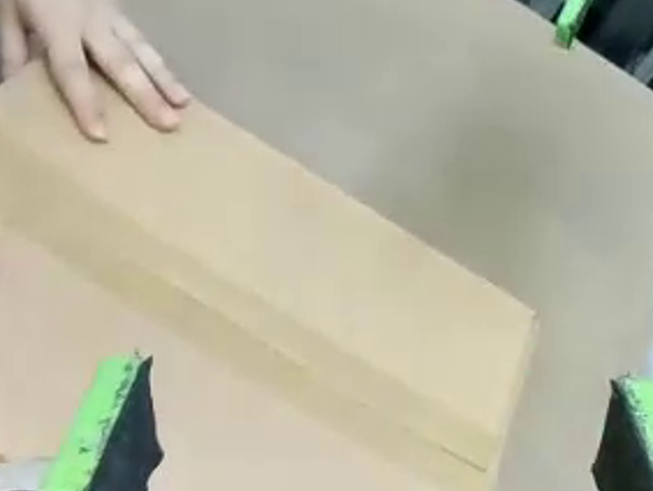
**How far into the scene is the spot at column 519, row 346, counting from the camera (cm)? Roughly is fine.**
around 50 cm

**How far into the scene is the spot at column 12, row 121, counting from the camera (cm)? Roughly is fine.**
around 45 cm

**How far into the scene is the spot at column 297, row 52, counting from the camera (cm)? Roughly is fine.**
around 73 cm

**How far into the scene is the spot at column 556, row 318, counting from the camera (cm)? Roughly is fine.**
around 66 cm

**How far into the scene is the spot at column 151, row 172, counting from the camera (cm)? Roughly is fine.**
around 47 cm

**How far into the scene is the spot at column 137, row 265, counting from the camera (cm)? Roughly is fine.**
around 43 cm

